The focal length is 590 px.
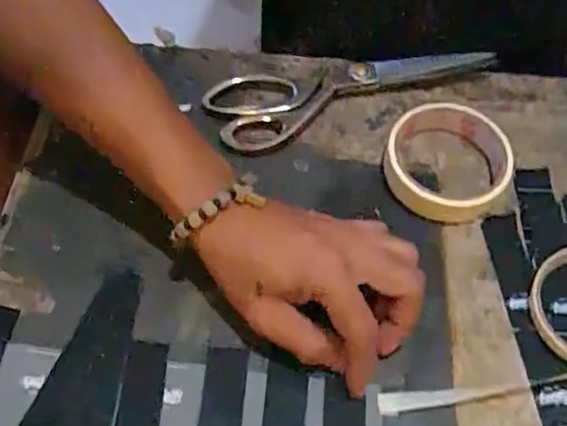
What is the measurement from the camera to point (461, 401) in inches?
14.23

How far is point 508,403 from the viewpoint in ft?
1.199

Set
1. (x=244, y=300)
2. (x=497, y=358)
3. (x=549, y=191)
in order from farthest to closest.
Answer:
1. (x=549, y=191)
2. (x=497, y=358)
3. (x=244, y=300)

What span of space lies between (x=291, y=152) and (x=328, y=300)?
5.83 inches

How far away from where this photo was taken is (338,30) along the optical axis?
607 mm

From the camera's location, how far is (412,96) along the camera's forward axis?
18.85 inches

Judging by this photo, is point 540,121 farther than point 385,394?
Yes

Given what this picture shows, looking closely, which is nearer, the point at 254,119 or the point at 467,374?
the point at 467,374

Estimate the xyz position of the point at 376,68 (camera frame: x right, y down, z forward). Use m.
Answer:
(0.075, -0.116, 0.475)

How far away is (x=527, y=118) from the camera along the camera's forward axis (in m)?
0.468

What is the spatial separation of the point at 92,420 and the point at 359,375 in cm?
15.7

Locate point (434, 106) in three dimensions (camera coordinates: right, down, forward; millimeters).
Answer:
(115, -81, 452)

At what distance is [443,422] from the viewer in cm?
35.6

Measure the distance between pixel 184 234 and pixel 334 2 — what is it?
33.3cm

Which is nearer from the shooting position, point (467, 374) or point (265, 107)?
point (467, 374)

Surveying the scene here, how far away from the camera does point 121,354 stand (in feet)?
1.186

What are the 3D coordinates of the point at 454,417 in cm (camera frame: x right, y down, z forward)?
(10.3, 12.3, 35.7)

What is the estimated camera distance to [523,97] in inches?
19.15

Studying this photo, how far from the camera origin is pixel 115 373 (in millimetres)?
355

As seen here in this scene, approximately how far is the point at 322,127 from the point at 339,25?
18.6cm

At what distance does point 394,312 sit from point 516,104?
0.772 feet

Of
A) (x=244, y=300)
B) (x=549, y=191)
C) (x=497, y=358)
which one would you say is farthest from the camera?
(x=549, y=191)

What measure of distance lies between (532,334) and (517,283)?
3.6 centimetres
